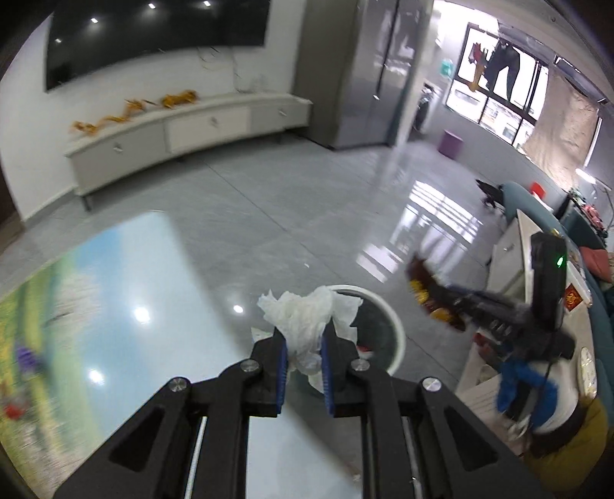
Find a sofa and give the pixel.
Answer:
(519, 199)

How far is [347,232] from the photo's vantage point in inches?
43.68

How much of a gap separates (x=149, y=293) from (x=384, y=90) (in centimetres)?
227.6

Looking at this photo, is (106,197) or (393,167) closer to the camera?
(106,197)

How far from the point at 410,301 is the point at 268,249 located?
61.7 centimetres

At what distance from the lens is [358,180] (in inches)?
59.79

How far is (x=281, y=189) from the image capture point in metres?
1.284

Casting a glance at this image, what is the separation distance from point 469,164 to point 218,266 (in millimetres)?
3704

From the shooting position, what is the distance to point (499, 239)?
143.1 centimetres

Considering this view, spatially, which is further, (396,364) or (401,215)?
(401,215)

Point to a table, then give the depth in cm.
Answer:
(115, 307), 21.9 cm

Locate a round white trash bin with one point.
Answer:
(397, 338)

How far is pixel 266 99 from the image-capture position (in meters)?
1.398

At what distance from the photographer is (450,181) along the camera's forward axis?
1.974 m

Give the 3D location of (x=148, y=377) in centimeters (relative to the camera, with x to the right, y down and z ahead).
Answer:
(-15.9, 12.2, 18.0)

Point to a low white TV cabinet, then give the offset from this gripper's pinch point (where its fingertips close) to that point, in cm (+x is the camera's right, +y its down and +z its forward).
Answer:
(184, 134), offset (-73.0, -79.3, 103.9)

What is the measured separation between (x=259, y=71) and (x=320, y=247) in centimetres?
155.4

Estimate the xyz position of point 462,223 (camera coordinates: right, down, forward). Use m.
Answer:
(1.172, -0.259, 1.436)

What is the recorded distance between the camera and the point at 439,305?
21.9 cm

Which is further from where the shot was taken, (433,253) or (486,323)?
(433,253)

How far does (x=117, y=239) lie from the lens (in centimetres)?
28.6

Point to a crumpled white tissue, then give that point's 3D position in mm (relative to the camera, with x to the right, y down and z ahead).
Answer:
(303,319), at (0, 31, 119)
